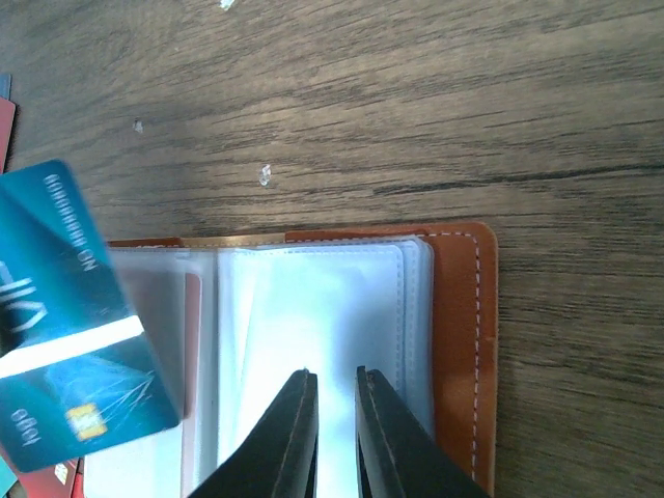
1. How deep is the teal credit card located at column 86, row 389 relative to the fingertips, in the gripper's pointing direction? Answer in millimeters. A rough figure will do.
about 17 mm
2. Must the end effector translate rightward to align with the teal credit card located at column 86, row 389? Reply YES or NO.
NO
